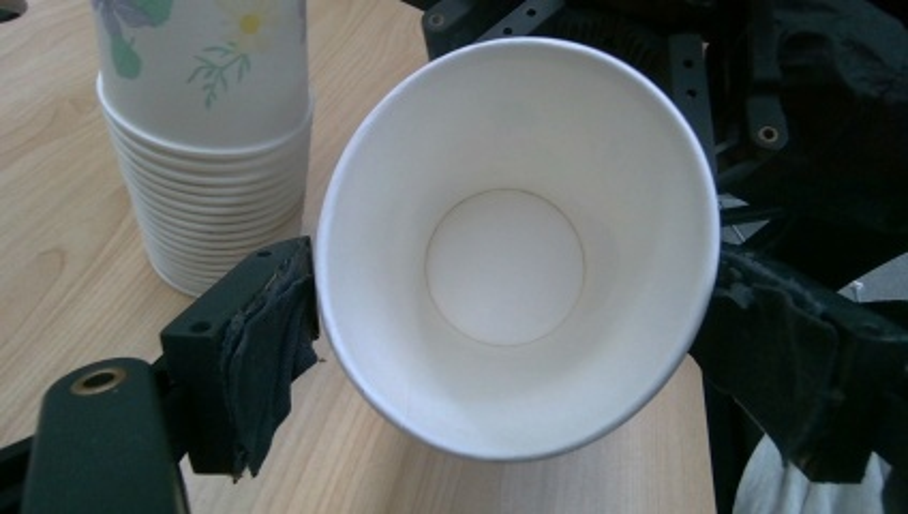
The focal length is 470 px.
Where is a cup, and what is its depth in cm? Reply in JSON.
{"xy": [504, 266], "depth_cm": 12.8}
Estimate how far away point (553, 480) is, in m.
0.221
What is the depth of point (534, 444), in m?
0.084
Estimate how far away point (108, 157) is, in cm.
25.4
